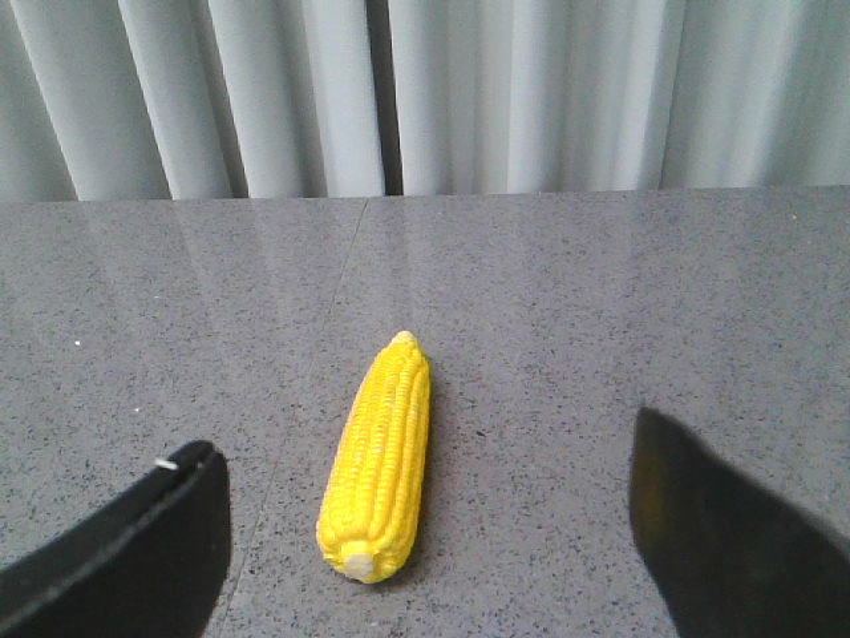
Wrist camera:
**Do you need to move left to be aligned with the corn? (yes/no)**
yes

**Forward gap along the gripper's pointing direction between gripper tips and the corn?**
16.0 centimeters

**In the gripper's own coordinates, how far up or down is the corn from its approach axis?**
down 12.8 centimeters

